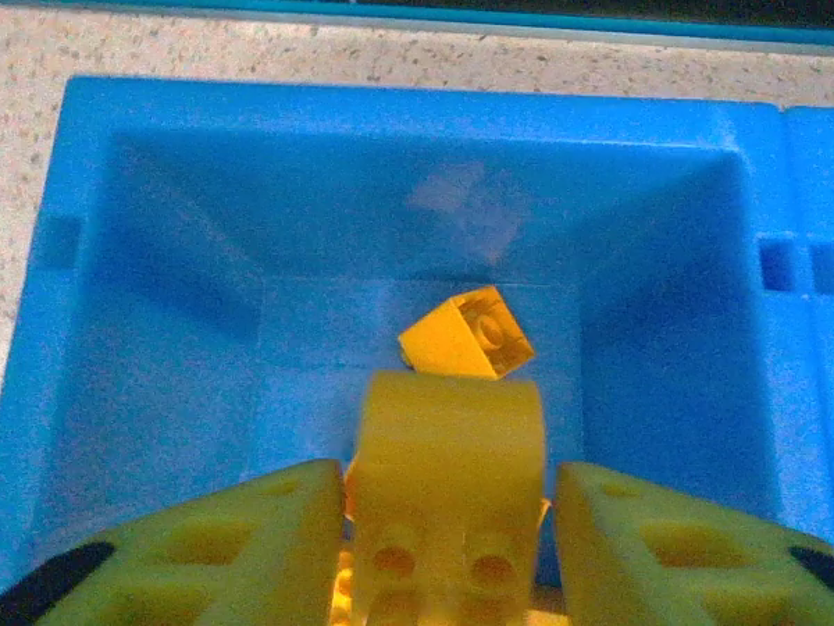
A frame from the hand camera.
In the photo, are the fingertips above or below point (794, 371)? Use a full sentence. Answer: The fingertips appear below point (794, 371) in the photo.
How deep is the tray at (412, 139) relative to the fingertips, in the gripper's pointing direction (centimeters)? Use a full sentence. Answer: Along the gripper's pointing direction, the tray at (412, 139) lies ahead of the fingertips by 4.6 centimeters.
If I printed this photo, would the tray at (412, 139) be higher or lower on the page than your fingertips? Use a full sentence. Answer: In the photo, the tray at (412, 139) appears higher than the fingertips.
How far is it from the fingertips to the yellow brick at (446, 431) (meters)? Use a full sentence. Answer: The yellow brick at (446, 431) is located 0.012 meters from the end effector's fingertips.
